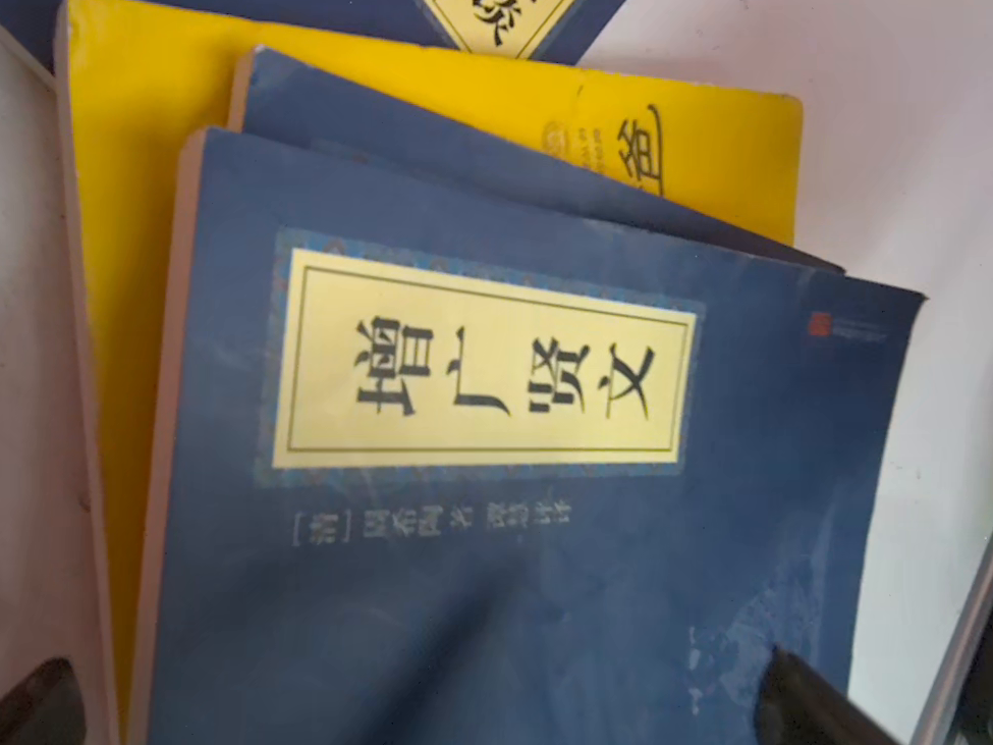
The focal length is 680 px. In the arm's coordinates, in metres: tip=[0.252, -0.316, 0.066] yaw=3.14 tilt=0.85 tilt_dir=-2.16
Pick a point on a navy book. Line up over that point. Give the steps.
Navy book: at (521, 439)
Where the gripper would land: (348, 665)
Offset right in the image ≈ 0.032 m
Offset up in the image ≈ 0.034 m
Image right, in the arm's axes = (cos(yaw), sin(yaw)) = (cos(3.14), sin(3.14)) = (-1.000, 0.002)
Image up, in the arm's axes = (-sin(yaw), cos(yaw)) = (-0.002, -1.000)
Move = offset right × image right + offset up × image up = 0.032 × (-1.000, 0.002) + 0.034 × (-0.002, -1.000) = (-0.032, -0.034) m
Target = tip + move = (0.252, -0.316) + (-0.032, -0.034) = (0.220, -0.350) m
Length of the move = √((-0.032)² + (-0.034)²) = 0.047 m
Already lined up (within 0.02 m)? 0.047 ≥ 0.02, so no
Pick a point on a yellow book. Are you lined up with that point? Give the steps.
Yellow book: at (698, 142)
Where the gripper would land: (348, 665)
Offset right in the image ≈ 0.109 m
Offset up in the image ≈ 0.112 m
Image right, in the arm's axes = (cos(yaw), sin(yaw)) = (cos(3.14), sin(3.14)) = (-1.000, 0.002)
Image up, in the arm's axes = (-sin(yaw), cos(yaw)) = (-0.002, -1.000)
Move = offset right × image right + offset up × image up = 0.109 × (-1.000, 0.002) + 0.112 × (-0.002, -1.000) = (-0.109, -0.112) m
Target = tip + move = (0.252, -0.316) + (-0.109, -0.112) = (0.143, -0.428) m
Length of the move = √((-0.109)² + (-0.112)²) = 0.156 m
Lined up (within 0.02 m)? 0.156 ≥ 0.02, so no
